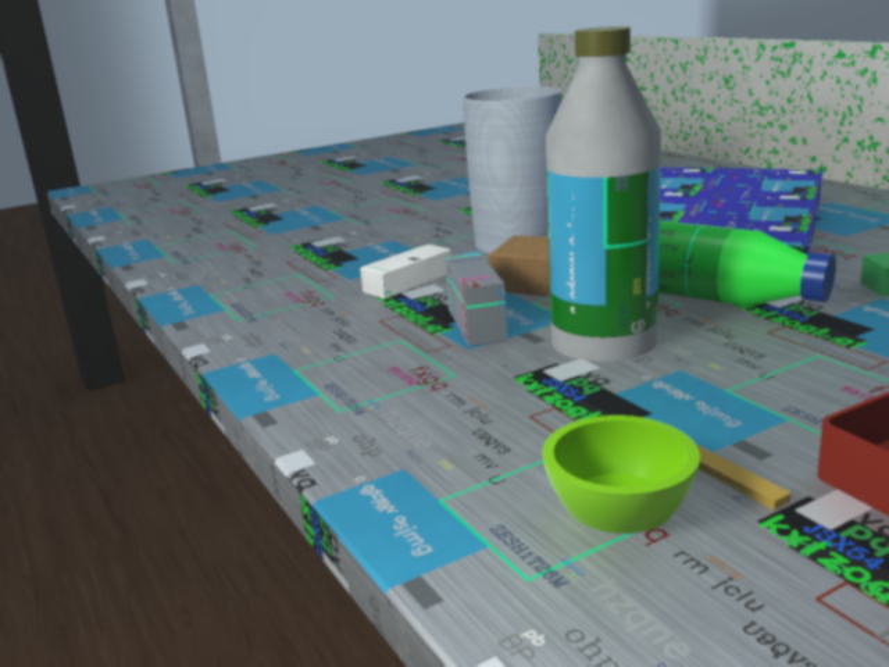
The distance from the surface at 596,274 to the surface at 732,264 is 11.4 centimeters.
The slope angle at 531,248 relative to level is 0 deg.
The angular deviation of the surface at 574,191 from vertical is 0 deg.
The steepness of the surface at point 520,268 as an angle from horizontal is 90 deg.
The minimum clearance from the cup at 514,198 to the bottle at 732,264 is 8.2 centimeters.
